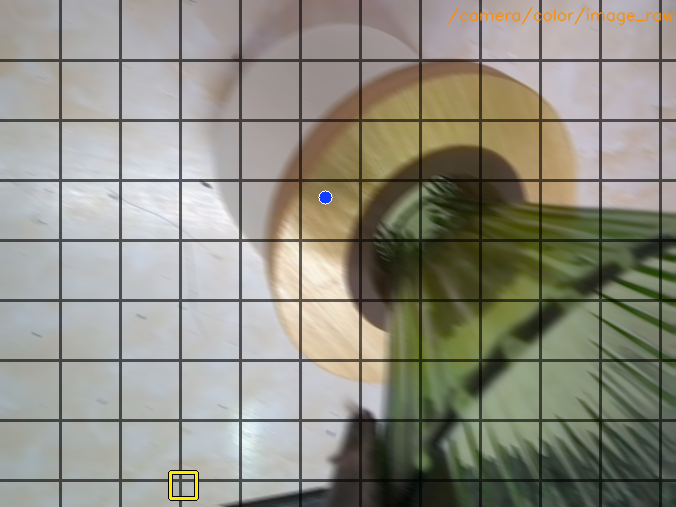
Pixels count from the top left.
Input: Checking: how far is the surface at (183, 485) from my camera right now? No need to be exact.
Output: 316 millimeters
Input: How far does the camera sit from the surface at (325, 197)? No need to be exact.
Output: 126 millimeters
